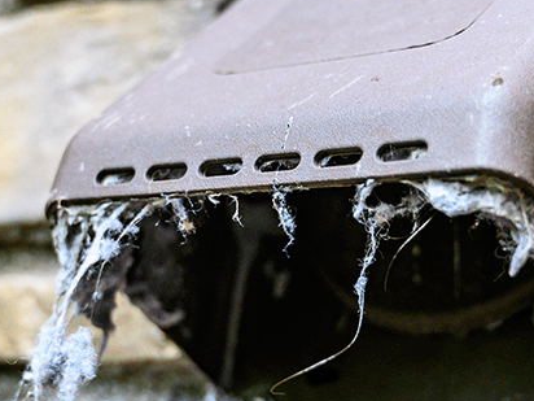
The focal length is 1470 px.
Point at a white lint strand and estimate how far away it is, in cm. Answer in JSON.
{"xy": [53, 338], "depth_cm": 39.7}
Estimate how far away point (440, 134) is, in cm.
33.6
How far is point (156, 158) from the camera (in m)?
0.370
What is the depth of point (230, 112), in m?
0.366
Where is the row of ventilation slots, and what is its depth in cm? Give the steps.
Location: (266, 164)
Opposite edges: (97, 179), (424, 148)
Apparent size = √((424 - 97)² + (179 - 148)²) = 328 px
Physical size ≈ 7.9 cm
Depth = focal length · physical size / apparent size = 1470 · 7.9 / 328 = 35.4 cm
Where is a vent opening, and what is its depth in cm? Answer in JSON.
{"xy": [408, 314], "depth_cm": 43.2}
